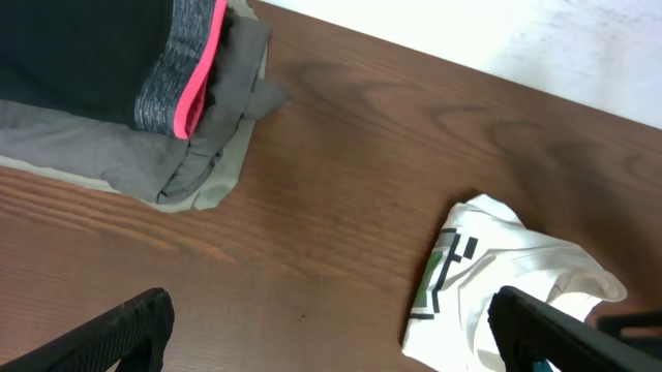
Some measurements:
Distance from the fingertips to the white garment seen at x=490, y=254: 0.31 m.
